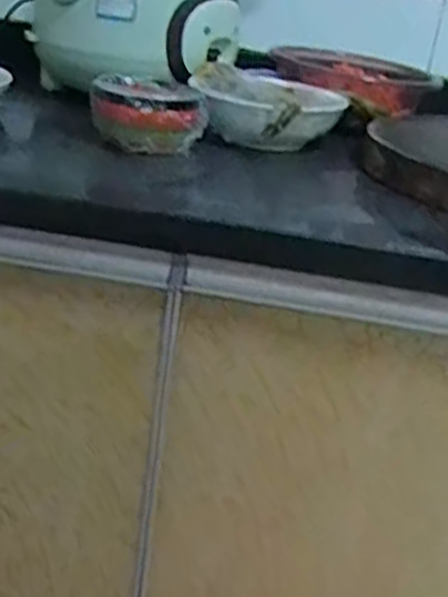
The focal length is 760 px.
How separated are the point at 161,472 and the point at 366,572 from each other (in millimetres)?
232

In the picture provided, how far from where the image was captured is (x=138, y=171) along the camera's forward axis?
0.74 meters

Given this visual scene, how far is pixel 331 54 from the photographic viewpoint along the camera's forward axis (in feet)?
3.30

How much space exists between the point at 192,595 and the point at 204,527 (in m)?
0.09

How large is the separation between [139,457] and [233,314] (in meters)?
0.19

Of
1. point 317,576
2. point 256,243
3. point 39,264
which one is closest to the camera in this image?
point 256,243

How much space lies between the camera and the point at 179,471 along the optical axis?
0.76m

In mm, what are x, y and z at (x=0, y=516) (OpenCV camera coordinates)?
(-246, 239, 839)

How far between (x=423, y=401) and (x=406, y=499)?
11.8cm

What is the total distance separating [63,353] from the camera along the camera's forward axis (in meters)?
0.74

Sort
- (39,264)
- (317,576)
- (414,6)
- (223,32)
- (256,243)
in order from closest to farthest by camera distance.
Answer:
(256,243) → (39,264) → (317,576) → (223,32) → (414,6)

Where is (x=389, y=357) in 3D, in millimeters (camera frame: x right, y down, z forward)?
(145, 51, 675)

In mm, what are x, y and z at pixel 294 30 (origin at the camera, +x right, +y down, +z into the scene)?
(100, -379, 1054)

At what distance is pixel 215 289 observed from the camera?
2.178ft

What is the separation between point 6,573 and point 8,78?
0.56 metres

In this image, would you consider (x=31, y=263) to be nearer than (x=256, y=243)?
No

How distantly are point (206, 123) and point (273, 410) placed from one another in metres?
0.29

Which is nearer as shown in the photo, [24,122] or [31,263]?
[31,263]

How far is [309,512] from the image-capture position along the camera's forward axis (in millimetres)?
761

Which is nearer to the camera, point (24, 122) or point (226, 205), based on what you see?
point (226, 205)

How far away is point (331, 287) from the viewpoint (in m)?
0.64

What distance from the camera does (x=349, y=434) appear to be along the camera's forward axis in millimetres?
716

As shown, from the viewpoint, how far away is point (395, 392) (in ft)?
2.26
